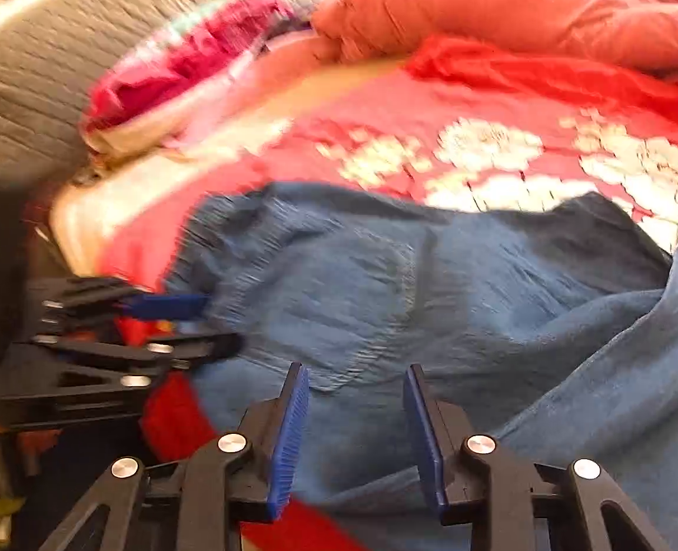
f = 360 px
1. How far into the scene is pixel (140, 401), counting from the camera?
13.0 cm, roughly.
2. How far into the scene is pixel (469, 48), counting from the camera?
49.7 cm, roughly.
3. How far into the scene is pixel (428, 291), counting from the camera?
17.6 cm, roughly.
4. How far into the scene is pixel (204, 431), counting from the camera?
18.9 cm, roughly.
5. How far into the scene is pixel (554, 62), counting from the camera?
40.1 cm, roughly.
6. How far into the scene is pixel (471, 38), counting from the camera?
51.3 cm, roughly.
